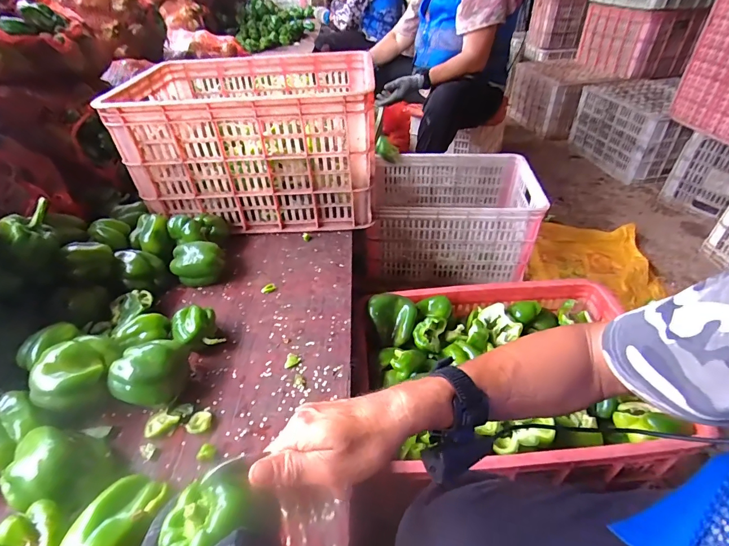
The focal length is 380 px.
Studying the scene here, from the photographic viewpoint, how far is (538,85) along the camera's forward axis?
1826mm

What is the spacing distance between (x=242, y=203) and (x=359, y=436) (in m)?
0.62

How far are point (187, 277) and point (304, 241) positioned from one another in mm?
238

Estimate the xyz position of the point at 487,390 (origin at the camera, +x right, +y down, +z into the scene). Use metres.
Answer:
(0.115, 0.110, 0.358)

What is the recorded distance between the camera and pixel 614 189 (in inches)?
62.21

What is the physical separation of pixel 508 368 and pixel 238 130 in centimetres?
60.9

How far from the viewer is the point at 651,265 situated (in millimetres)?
1195

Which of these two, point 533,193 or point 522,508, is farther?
point 533,193

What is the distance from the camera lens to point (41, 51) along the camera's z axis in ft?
2.72

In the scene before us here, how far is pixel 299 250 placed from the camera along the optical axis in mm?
790

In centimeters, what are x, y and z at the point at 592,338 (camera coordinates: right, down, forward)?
(23.2, 6.7, 39.0)

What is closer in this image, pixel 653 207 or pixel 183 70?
pixel 183 70

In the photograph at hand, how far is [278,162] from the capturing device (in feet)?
2.43

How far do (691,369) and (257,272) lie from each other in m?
0.64

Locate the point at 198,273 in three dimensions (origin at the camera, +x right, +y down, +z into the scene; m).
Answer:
(-0.299, 0.002, 0.690)

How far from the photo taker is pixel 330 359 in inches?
23.02

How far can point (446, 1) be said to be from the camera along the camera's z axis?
4.397 ft

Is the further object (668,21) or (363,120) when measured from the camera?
(668,21)

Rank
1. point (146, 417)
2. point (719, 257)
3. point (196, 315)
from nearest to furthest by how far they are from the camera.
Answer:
point (146, 417) < point (196, 315) < point (719, 257)

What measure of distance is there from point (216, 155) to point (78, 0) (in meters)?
0.98

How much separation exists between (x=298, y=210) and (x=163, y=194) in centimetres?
27.3

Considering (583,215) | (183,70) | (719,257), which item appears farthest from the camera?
(583,215)

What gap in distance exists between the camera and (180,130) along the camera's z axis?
699 millimetres
